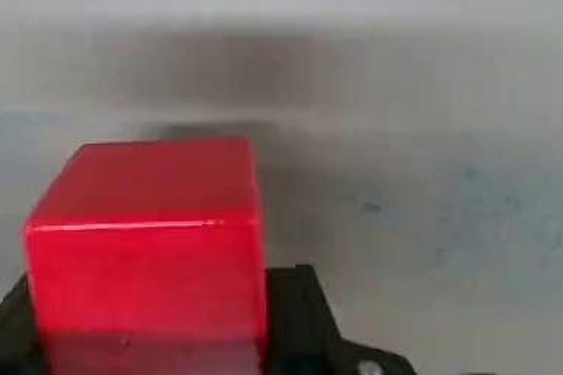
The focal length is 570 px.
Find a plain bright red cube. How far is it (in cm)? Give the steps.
Location: (145, 255)
Opposite edges: (29, 281), (263, 272)
Size in pixels = sqrt((263 - 29)^2 + (281 - 272)^2) = 234 px
True size: about 4.6 cm
Depth = focal length * true size / size in pixels = 570 * 4.6 / 234 = 11.2 cm
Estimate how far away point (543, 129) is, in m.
0.217
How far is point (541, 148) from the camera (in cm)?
21.8
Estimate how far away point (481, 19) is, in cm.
21.1
